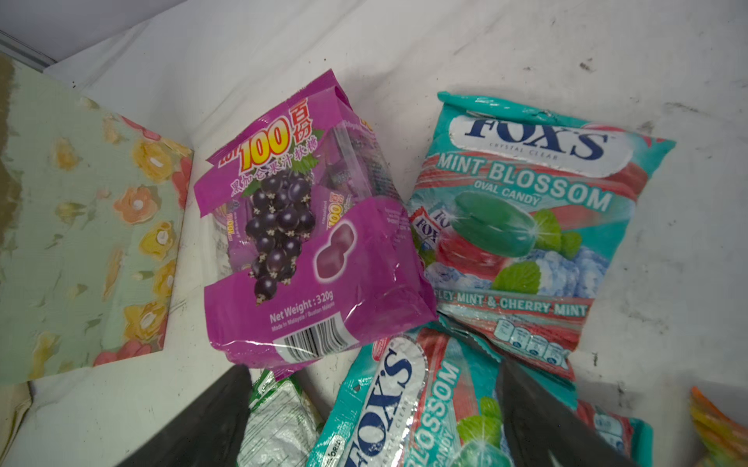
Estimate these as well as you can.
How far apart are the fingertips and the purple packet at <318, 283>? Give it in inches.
2.9
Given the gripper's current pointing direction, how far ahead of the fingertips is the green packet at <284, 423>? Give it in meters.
0.048
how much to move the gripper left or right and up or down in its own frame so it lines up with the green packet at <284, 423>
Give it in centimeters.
left: 6.2, then down: 11.6
